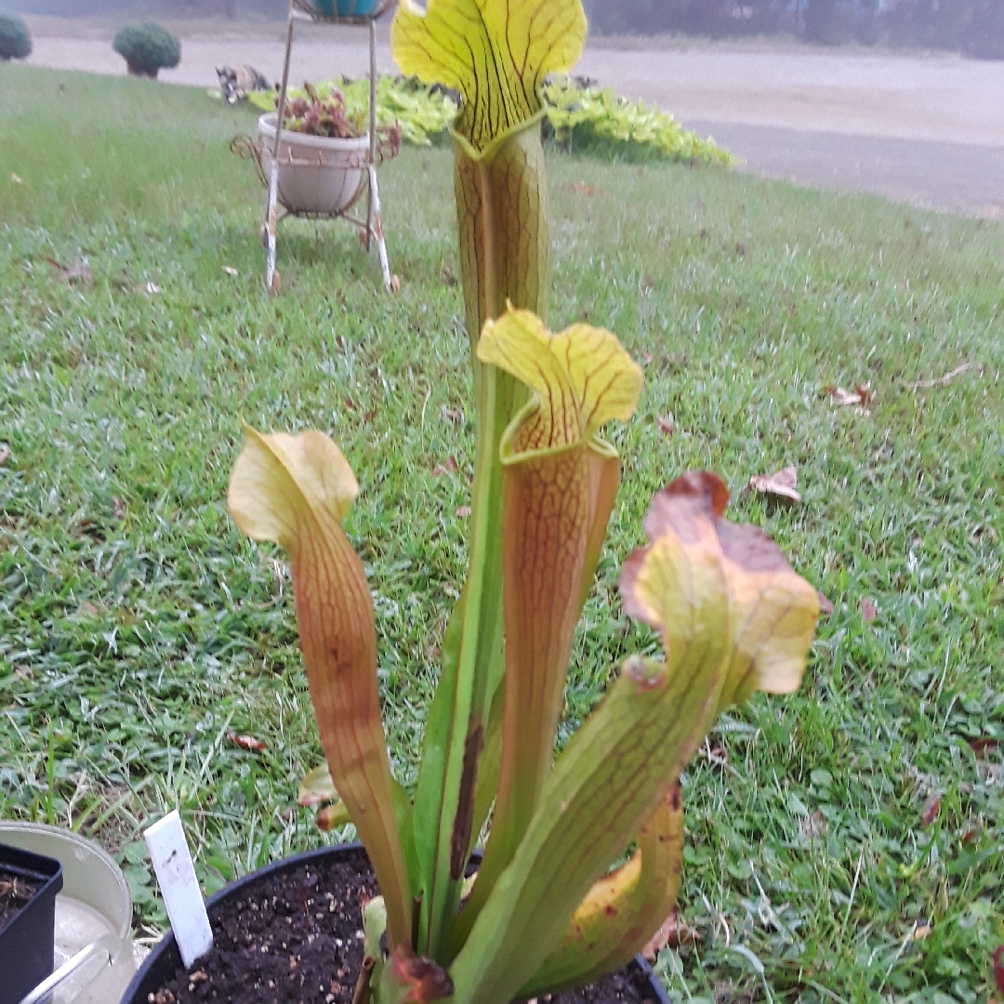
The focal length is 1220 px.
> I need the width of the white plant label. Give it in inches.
~0.8in
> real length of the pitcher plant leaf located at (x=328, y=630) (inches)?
~10.8in
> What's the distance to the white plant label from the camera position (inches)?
~27.1in
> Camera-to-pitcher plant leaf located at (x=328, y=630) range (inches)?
~25.1in
